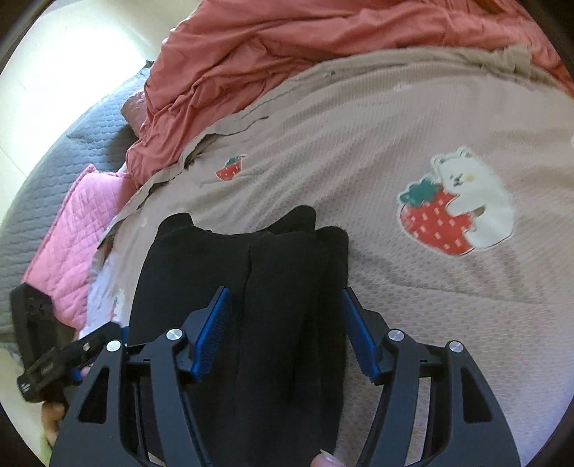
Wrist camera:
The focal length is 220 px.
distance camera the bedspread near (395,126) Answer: 189 mm
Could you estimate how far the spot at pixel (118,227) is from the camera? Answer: 531 mm
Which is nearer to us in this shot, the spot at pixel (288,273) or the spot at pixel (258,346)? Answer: the spot at pixel (258,346)
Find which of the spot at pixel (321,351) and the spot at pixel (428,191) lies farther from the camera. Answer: the spot at pixel (428,191)
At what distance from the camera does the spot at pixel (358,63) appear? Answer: 245 mm
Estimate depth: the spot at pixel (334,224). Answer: 178 mm
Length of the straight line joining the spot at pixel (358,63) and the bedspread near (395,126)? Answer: 159 mm
